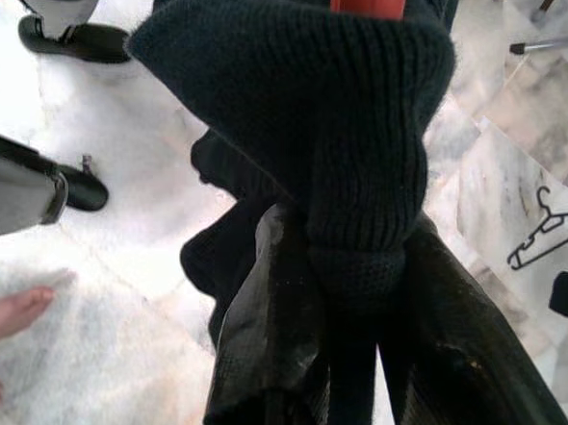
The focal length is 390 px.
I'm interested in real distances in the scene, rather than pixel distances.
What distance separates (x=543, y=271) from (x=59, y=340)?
116.6cm

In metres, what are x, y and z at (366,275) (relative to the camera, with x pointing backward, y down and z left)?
(-0.061, 0.010, -0.013)

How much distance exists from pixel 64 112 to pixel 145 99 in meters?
0.146

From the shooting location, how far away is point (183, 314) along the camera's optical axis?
31.02 inches

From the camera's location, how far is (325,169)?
6.1cm

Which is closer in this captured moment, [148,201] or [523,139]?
[148,201]

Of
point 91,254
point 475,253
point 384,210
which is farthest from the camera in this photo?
point 475,253

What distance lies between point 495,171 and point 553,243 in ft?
0.900

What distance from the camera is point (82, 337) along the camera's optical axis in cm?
71.9

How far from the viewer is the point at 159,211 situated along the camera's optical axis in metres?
0.766

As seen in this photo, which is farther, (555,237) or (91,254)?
(555,237)

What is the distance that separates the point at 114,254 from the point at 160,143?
23.2 cm

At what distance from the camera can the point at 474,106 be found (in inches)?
38.37

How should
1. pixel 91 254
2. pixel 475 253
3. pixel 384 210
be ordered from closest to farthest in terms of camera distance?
pixel 384 210
pixel 91 254
pixel 475 253

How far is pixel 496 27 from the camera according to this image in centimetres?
98.8

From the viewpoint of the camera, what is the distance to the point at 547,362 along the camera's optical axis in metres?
1.051

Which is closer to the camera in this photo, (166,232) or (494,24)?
(166,232)

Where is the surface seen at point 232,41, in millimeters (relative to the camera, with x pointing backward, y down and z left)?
(-62, -27, 8)

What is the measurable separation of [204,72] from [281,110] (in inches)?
0.60

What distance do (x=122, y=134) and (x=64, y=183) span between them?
12.90 inches

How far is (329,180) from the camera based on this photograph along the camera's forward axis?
6.1 cm

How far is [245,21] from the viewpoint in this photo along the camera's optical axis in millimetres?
60

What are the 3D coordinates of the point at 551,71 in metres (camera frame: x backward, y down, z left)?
(-1.044, -0.377, -0.715)
